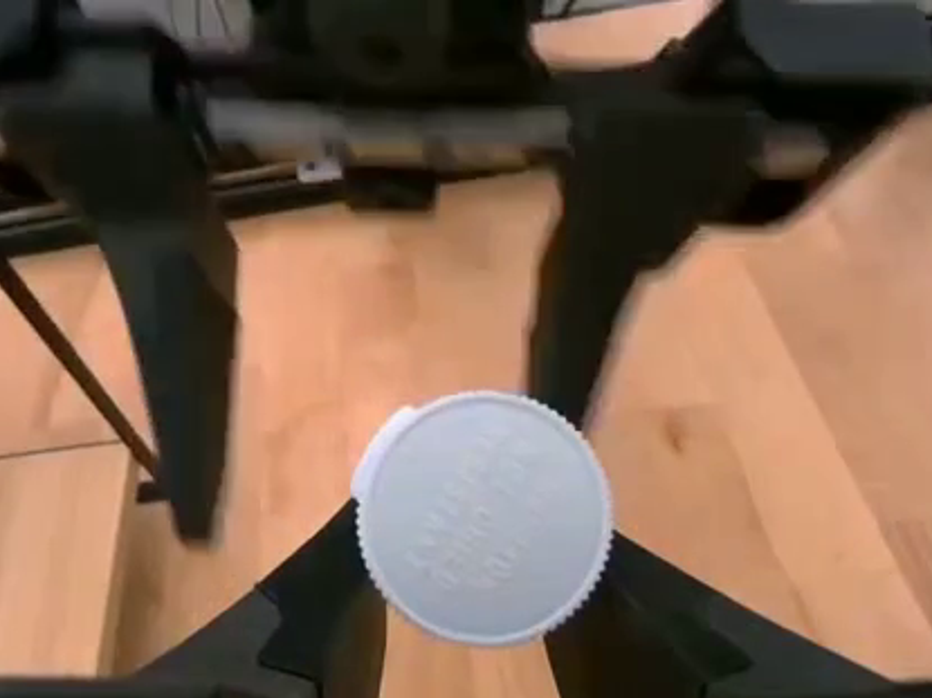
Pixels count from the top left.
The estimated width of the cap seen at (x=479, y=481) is 2.4cm.
